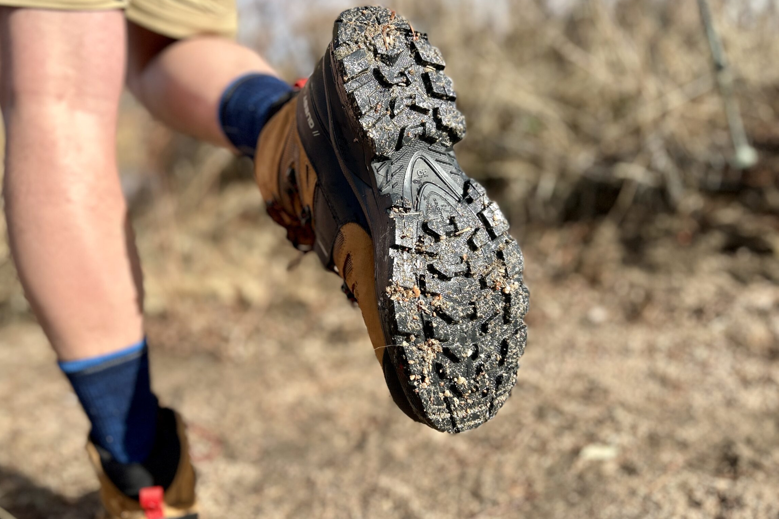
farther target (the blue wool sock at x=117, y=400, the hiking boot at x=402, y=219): the blue wool sock
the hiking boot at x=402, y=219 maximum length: 31 cm
